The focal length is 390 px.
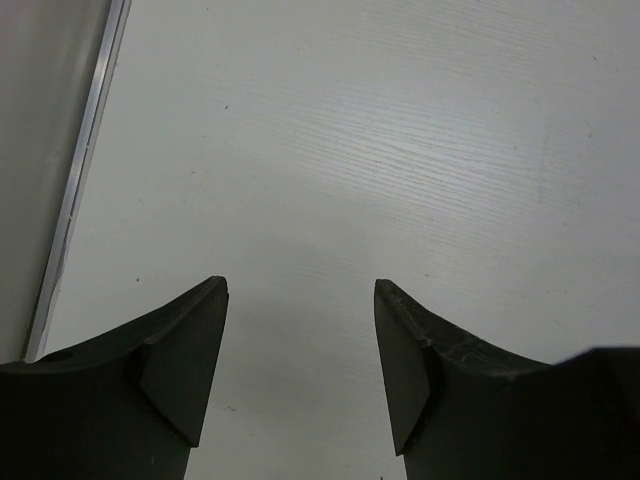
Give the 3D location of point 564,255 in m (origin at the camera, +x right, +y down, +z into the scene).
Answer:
(0.203, 0.009, 0.314)

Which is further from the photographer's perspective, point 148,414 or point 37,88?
point 37,88

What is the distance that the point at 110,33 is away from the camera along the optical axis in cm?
35.0

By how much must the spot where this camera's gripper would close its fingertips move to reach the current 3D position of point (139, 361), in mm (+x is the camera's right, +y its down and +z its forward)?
(-29, 7, -71)

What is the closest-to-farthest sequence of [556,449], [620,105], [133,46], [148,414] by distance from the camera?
[556,449] → [148,414] → [620,105] → [133,46]

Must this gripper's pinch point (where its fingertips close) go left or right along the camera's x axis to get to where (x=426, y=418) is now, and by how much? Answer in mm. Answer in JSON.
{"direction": "right", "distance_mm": 28}

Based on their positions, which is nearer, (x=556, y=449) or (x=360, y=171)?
(x=556, y=449)

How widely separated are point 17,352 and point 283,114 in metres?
0.340

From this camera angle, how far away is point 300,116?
327 mm

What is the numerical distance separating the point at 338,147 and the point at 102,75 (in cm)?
22.3

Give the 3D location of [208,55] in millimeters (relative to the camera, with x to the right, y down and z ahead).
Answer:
(-89, -160, 332)

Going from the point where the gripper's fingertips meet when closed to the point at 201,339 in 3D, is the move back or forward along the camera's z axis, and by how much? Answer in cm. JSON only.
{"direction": "back", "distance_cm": 3.1}

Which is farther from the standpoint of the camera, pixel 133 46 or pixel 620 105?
pixel 133 46

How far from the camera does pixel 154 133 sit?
337 millimetres

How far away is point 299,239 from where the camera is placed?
32.9cm

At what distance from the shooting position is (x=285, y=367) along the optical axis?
13.09 inches

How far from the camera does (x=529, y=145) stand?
0.314m

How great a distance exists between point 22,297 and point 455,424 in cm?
42.5

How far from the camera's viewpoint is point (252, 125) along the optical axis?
330 millimetres

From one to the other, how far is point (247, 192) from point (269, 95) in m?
0.083

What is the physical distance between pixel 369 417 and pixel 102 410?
0.983ft

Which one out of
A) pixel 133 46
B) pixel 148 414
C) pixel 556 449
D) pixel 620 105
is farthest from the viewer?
pixel 133 46

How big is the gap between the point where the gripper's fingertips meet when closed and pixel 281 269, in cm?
18.3

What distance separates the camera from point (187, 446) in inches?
4.24

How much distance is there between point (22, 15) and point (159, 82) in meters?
0.103

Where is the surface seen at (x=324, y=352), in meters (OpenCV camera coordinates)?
(0.010, 0.091, 0.330)

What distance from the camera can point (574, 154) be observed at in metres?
0.311
